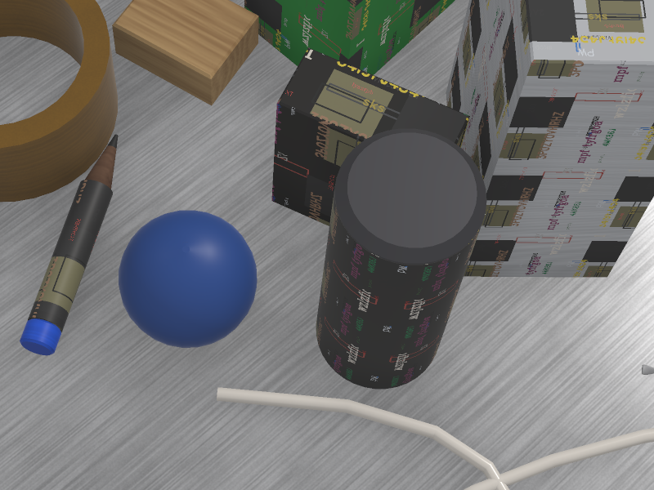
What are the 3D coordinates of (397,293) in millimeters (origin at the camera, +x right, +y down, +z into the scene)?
(25, 17, 511)

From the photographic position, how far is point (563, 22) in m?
0.481

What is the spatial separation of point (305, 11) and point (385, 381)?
0.166 meters

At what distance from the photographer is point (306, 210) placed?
2.075 ft

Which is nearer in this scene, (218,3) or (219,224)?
(219,224)

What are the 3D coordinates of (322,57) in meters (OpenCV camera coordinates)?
(-0.002, -0.075, 0.573)

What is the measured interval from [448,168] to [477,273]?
135mm

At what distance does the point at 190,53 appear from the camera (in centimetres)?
64.2

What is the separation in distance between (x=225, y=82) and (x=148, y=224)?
104 millimetres

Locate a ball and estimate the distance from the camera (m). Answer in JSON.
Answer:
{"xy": [187, 278], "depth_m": 0.563}

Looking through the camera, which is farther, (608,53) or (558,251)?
(558,251)

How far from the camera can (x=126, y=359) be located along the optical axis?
605 millimetres

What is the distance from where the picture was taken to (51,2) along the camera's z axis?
0.635 meters

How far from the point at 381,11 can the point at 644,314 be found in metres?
0.175

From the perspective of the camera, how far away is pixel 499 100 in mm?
531

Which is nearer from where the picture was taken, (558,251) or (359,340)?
(359,340)

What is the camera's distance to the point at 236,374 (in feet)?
1.984

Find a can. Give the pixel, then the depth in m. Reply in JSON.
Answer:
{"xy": [396, 254], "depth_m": 0.487}

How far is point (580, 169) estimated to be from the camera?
1.778ft
